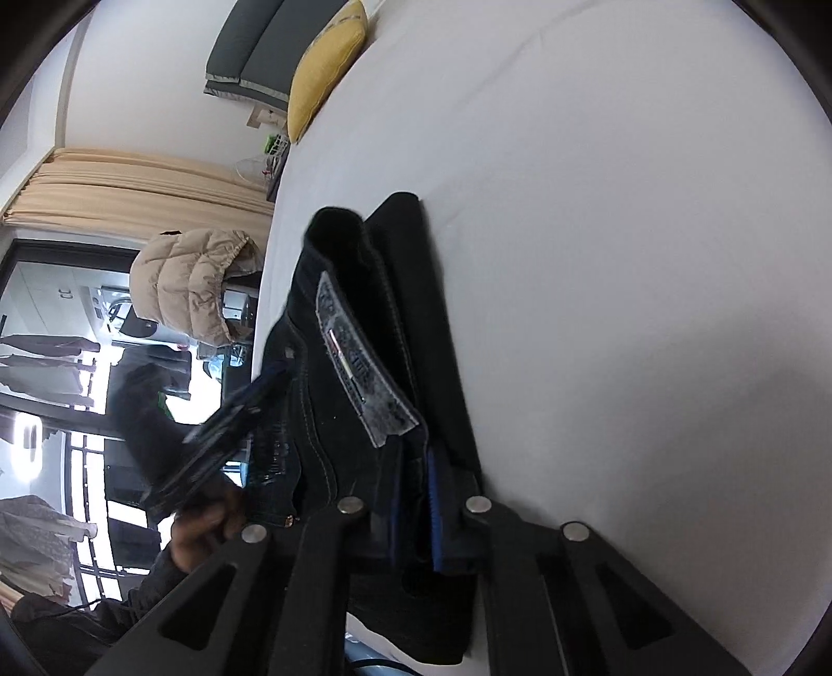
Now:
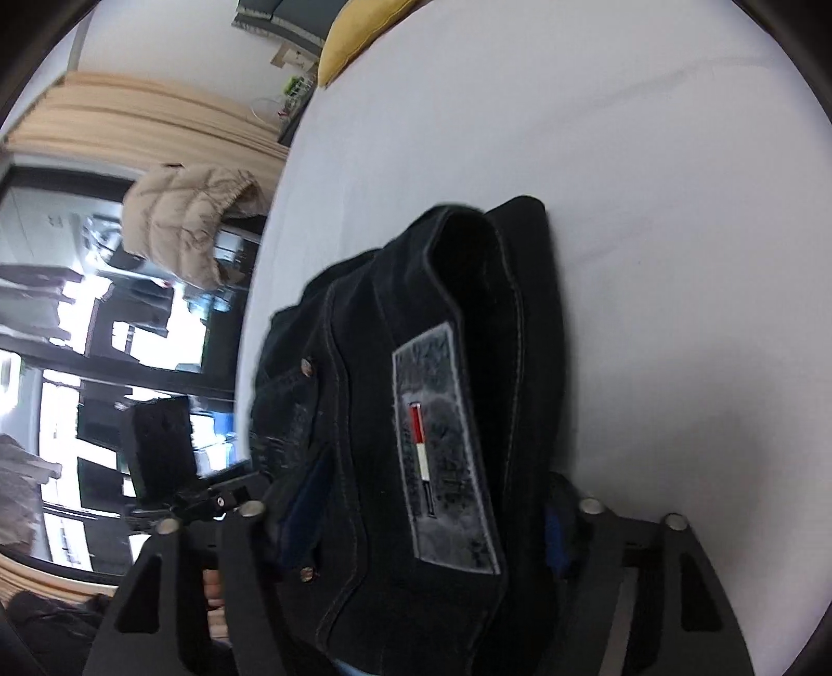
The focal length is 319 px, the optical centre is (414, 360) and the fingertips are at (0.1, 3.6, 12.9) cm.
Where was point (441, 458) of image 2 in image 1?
[350, 355]
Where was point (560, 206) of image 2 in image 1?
[433, 192]
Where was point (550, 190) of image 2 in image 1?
[427, 181]
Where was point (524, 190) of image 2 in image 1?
[402, 188]
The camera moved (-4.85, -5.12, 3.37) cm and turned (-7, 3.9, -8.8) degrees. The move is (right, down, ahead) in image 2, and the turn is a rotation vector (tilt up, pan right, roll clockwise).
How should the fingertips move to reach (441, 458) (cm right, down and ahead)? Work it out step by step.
In image 1: (350, 355)
Lens distortion: small
Corrected for the turn = (350, 355) rotated by (7, -3.9, 8.8) degrees = (331, 304)
Shift in y = 304 - 458 = -154 px
Pixels from centre = 304 - 360 = -56 px
Depth = (focal length × move down - pixels from centre × move ahead) / shift = (319 × (-5.12) - (-56) × 3.37) / (-154) = (-1633.28 - (-188.72)) / (-154) = -1444.56 / (-154) = 9.4 cm
Right of the camera = (x - centre x) × depth / focal length = (441 - 414) × 9.4 / 319 = 0.8 cm
Down from the camera = (y - centre y) × depth / focal length = (458 - 360) × 9.4 / 319 = 2.9 cm
Offset = (right, down, depth) - fingertips = (0.8, 2.9, 9.4) - (0.1, 3.6, 12.9) = (0.7, -0.7, -3.5) cm
Between the fingers? maybe
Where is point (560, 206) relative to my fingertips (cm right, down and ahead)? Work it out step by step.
In image 1: (433, 192)
Lens distortion: too large to triangulate
Estimated depth ≈ 12.7 cm
Right of the camera ≈ 6.9 cm
Down from the camera ≈ -7.3 cm
Offset = (right, down, depth) - fingertips = (6.9, -7.3, 12.7) - (0.1, 3.6, 12.9) = (6.8, -10.9, -0.2) cm
Between the fingers? no
